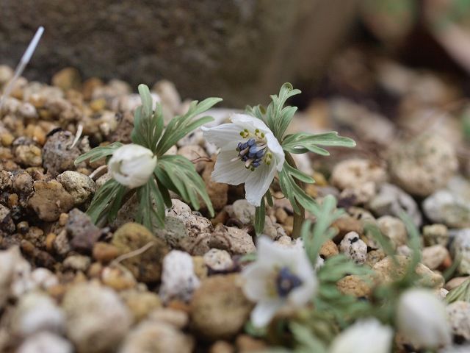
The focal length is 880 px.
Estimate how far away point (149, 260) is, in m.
0.201
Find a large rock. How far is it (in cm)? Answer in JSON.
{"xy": [219, 307], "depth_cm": 18.9}
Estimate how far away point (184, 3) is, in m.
0.295
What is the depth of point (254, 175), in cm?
22.6
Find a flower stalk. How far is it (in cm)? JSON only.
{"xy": [301, 209], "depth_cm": 22.7}
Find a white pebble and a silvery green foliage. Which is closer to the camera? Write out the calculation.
White pebble: pixel (178, 276), depth ≈ 19.6 cm
Silvery green foliage: pixel (293, 146), depth ≈ 22.4 cm
Compare the depths: 19.6 < 22.4
Closer: white pebble
